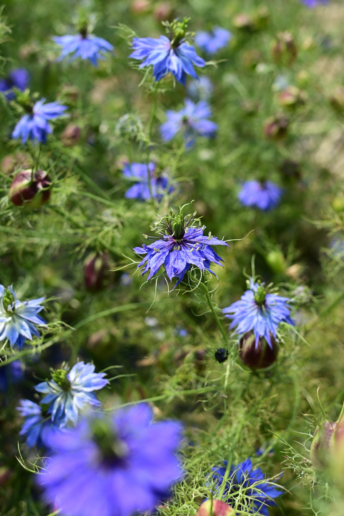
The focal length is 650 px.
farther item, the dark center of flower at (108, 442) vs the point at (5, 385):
point at (5, 385)
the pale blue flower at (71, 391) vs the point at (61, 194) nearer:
pale blue flower at (71, 391)
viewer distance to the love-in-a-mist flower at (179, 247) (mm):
271
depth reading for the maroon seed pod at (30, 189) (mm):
308
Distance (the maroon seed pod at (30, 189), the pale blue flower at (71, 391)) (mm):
97
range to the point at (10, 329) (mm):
298
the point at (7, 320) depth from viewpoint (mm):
294
